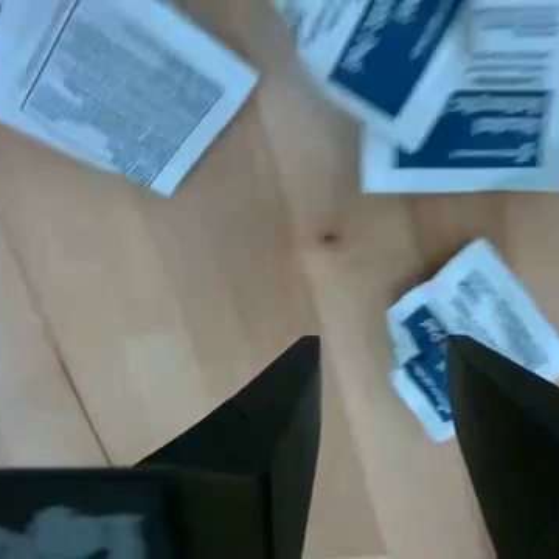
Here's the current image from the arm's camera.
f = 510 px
### Which one are the fingertips closer to: the small white packet at (x=475, y=303) or the blue-printed packet at (x=382, y=53)?
the small white packet

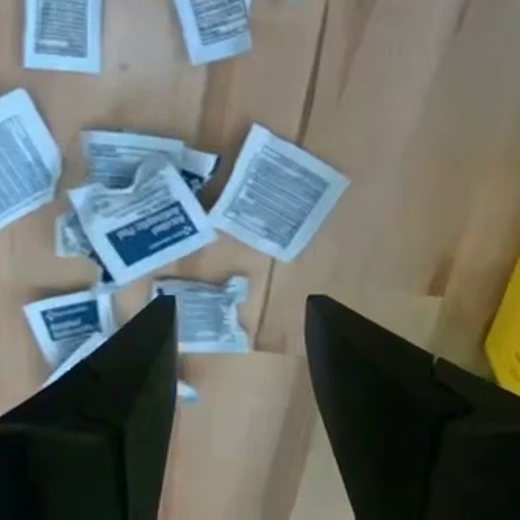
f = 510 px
### Which one are the fingertips closer to: the blue-printed packet at (x=142, y=220) or the white packet at (x=0, y=158)?
the blue-printed packet

